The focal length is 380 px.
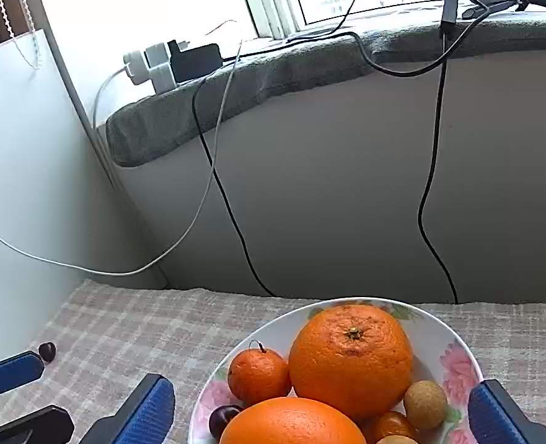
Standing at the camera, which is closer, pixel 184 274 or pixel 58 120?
pixel 58 120

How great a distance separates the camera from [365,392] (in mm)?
179

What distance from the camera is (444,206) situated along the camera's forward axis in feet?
1.157

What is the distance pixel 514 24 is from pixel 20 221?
619 mm

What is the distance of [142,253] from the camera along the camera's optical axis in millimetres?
659

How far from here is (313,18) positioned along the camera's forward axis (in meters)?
1.069

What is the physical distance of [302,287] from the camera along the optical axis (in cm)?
49.7

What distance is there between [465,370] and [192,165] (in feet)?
1.305

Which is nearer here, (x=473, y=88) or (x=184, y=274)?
(x=473, y=88)

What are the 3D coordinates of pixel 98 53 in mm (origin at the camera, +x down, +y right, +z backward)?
(-293, -301, -559)

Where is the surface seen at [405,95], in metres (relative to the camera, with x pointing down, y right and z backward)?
(-0.118, 0.115, -0.319)

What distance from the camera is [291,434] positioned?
15.0 centimetres

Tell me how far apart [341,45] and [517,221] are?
0.786 feet

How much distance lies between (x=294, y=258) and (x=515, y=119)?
0.994 ft

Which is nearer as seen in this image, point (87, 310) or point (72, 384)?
point (72, 384)

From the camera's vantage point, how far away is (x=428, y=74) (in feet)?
0.983

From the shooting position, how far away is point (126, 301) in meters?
0.441

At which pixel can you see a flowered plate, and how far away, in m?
(458, 374), 0.184 m
